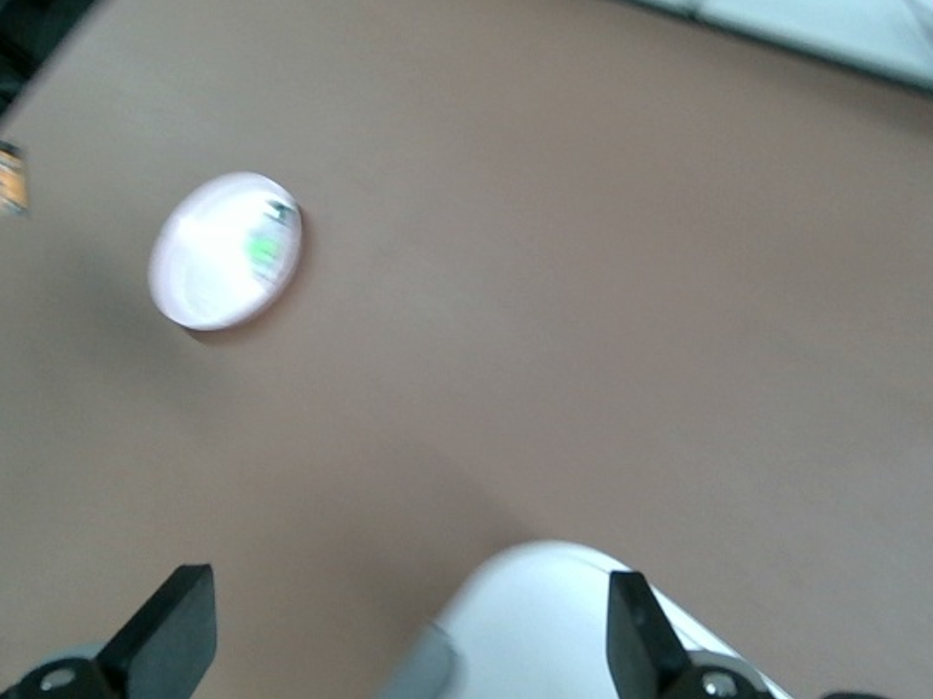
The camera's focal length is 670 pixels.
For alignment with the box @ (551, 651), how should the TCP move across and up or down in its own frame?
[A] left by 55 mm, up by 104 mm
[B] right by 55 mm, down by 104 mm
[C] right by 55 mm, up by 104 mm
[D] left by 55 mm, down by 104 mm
B
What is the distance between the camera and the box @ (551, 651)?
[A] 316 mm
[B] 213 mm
A
